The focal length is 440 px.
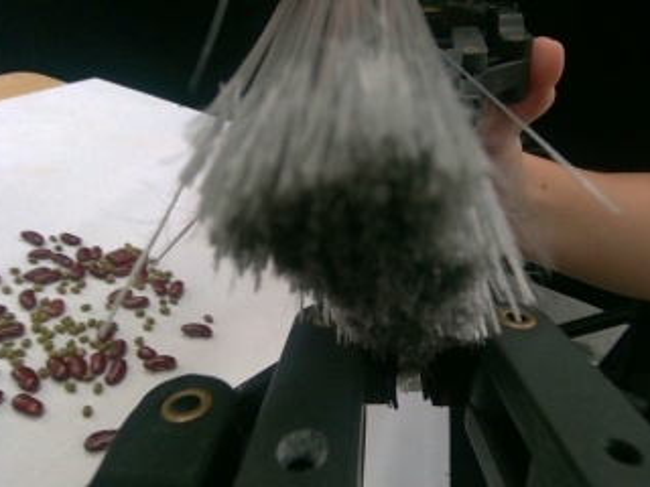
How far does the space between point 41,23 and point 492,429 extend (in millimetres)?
1396

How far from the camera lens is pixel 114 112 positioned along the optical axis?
529 millimetres

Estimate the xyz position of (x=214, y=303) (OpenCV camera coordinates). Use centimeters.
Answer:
(-7.3, 4.0, 29.7)

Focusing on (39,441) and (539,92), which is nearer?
(539,92)

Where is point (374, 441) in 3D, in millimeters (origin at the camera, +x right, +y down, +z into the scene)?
(27, 106, 234)

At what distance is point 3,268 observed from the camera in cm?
28.2

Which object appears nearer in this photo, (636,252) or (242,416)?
(242,416)

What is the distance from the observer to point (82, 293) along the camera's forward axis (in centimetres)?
27.9

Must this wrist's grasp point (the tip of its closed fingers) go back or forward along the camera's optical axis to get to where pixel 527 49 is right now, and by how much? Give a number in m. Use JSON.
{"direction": "forward", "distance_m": 0.022}

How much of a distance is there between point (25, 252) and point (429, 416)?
0.916 feet

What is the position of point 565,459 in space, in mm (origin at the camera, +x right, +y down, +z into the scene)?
(27, 25, 48)

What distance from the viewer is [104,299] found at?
279mm

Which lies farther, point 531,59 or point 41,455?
point 41,455

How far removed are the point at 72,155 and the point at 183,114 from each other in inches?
7.17

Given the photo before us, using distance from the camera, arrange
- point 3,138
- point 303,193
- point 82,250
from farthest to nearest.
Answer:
point 3,138 → point 82,250 → point 303,193

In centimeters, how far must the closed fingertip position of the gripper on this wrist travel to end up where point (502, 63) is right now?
7.4

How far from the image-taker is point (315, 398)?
6.0 cm

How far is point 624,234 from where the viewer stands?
0.268 metres

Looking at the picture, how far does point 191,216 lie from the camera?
381 millimetres

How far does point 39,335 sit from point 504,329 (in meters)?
0.258

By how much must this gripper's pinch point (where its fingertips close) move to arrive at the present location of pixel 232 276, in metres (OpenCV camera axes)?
(-0.082, 0.018, 0.207)

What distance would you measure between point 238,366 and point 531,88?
20.6cm

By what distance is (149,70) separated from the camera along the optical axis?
104.4 cm

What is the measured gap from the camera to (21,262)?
0.952 feet

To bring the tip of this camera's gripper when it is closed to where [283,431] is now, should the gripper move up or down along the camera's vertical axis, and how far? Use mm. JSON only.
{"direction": "down", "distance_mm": 17}

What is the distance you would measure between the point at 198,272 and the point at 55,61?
3.723ft

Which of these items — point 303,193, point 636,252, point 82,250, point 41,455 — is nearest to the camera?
point 303,193
